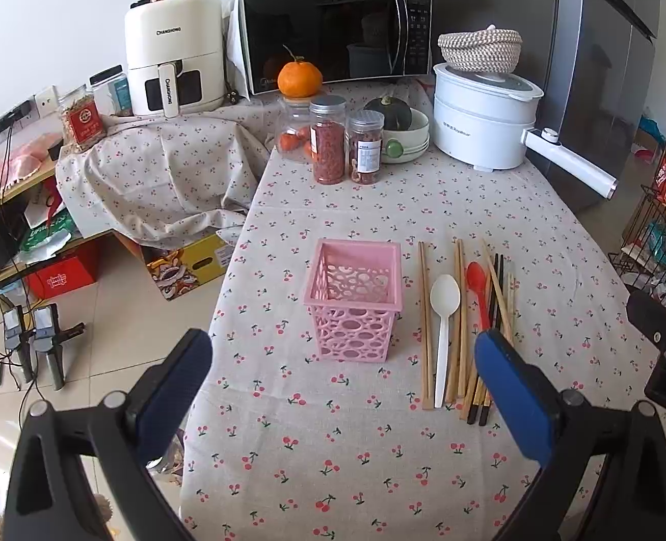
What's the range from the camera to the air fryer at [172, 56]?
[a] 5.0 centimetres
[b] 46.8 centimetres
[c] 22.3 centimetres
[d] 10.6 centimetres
b

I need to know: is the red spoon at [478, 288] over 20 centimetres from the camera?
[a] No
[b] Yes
b

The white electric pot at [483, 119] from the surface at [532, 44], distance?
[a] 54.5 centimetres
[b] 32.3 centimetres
b

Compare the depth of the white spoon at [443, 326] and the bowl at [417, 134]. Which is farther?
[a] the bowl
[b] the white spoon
a

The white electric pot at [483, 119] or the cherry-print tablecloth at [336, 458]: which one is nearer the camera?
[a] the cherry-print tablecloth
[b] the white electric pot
a

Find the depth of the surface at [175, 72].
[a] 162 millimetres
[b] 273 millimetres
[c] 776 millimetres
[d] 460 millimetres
d

